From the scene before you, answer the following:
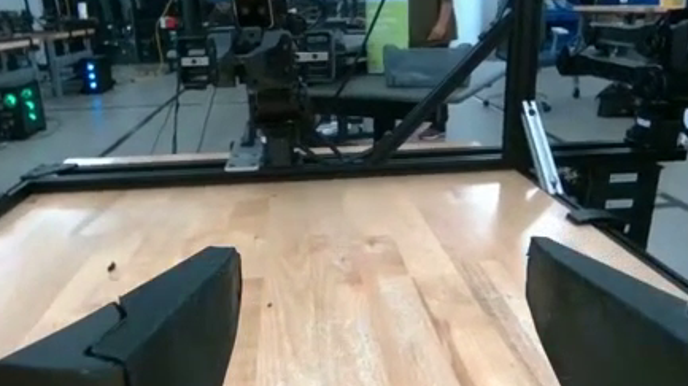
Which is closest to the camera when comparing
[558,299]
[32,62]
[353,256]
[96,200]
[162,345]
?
[162,345]

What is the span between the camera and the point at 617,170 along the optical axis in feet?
2.627

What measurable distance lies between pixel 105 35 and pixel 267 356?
5392 mm

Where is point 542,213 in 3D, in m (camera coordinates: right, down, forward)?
(0.240, 0.025, 0.628)

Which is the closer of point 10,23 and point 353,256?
point 353,256

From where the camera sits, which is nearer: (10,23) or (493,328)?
(493,328)

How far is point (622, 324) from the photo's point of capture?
0.253 feet

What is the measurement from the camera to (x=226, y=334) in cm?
9.4

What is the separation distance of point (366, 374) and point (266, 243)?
0.768 ft

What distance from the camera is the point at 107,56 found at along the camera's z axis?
16.273 ft

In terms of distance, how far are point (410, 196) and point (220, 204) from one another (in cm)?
25.3

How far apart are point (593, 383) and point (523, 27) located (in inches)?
28.10

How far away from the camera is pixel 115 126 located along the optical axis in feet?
13.690

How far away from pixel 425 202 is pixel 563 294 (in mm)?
581

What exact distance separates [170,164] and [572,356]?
77.4 centimetres

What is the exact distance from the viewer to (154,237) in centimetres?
58.4

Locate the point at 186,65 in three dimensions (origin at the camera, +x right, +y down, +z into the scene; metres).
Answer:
(-0.183, -0.148, 0.587)

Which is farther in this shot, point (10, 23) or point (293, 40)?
point (10, 23)

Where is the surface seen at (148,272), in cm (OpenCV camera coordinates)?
(-19.4, 7.8, 50.9)

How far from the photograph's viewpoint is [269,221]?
0.623 meters

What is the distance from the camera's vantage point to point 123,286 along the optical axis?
0.483 metres

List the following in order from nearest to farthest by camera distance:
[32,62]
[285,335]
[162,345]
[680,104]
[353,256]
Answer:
[162,345] → [285,335] → [353,256] → [680,104] → [32,62]

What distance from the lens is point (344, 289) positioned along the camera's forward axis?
1.555ft
